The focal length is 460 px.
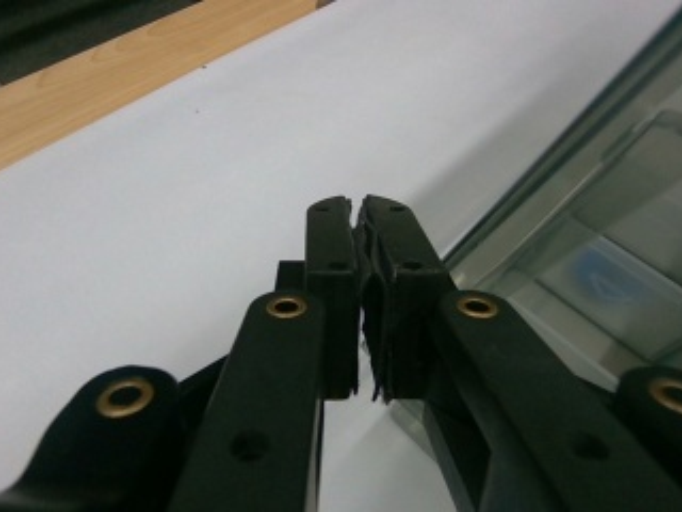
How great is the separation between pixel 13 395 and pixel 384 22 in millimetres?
318

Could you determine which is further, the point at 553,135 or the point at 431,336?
the point at 553,135

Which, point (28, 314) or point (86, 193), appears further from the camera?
point (86, 193)

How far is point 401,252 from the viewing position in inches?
3.57

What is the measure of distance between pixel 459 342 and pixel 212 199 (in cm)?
18.8

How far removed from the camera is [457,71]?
307 millimetres

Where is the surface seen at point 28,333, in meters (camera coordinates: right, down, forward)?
(-0.129, 0.032, 0.186)

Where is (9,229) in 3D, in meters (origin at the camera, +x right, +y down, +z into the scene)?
(-0.159, -0.013, 0.214)

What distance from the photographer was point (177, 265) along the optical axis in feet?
0.69

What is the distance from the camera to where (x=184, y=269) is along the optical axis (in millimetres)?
208

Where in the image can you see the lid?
[576, 161]

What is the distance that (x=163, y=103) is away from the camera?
0.27 meters

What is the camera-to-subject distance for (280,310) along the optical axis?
7.8 cm

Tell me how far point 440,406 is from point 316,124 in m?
0.22

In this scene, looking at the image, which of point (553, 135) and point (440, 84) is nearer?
point (553, 135)

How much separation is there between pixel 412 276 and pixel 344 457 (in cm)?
11.0

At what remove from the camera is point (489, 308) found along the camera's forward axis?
3.12 inches

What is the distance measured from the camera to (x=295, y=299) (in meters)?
0.08
